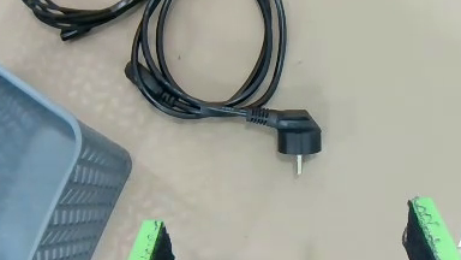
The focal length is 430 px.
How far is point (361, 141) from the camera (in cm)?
39.0
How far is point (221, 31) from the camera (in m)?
0.418
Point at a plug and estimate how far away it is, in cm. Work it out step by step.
Location: (298, 140)
Edge pixels: (277, 140), (307, 113)
Size in the image = √((307 - 277)² + (140 - 113)²) = 40 px
True size ≈ 3.5 cm
Depth = focal length · true size / size in the image = 430 · 3.5 / 40 = 37.6 cm
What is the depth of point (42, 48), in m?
0.415
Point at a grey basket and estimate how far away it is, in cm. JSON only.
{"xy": [13, 184], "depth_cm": 37.3}
